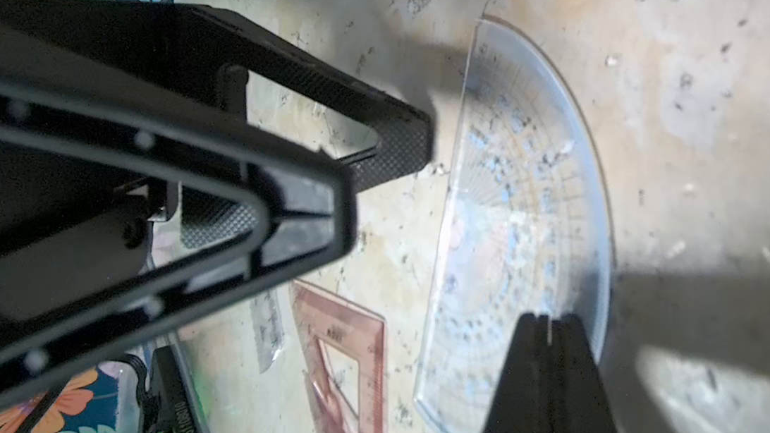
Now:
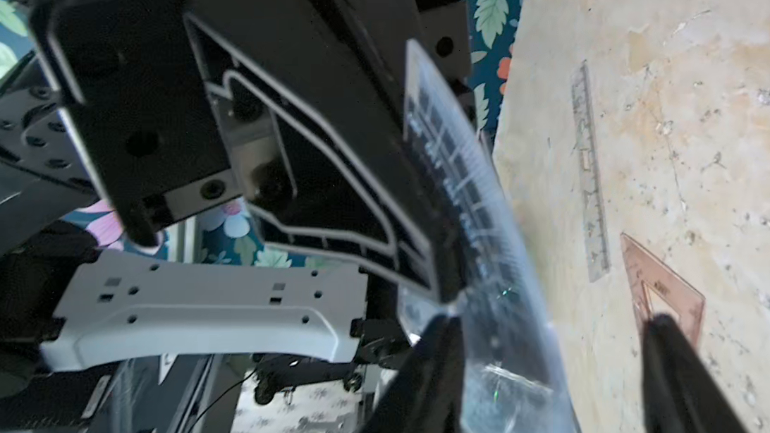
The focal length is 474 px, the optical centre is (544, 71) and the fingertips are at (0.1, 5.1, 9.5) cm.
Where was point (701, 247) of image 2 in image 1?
[374, 246]
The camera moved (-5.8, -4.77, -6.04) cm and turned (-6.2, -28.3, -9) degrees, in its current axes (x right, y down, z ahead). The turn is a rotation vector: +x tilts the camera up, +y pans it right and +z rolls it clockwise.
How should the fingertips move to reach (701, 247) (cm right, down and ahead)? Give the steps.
Same point in image 1: (374, 246)
Lens distortion: small
Without the rotation = (374, 246) rotated by (6.2, 28.3, 9) degrees = (597, 173)
Shift in x = 597 − 701 = -104 px
Pixels from centre = 597 − 544 = 53 px
Depth = (focal length × move right − pixels from centre × move ahead) ÷ shift = (474 × (-5.8) − 53 × (-6.04)) ÷ (-104) = (-2749.2 − (-320.12)) ÷ (-104) = -2429.08 ÷ (-104) = 23.4 cm
Right of the camera ≈ 7.7 cm
Down from the camera ≈ 8.1 cm
From the fingertips = (right, down, depth) − fingertips = (7.7, 8.1, 23.4) − (0.1, 5.1, 9.5) = (7.6, 3.0, 13.9) cm
If I closed now, would that point be between the fingertips? no
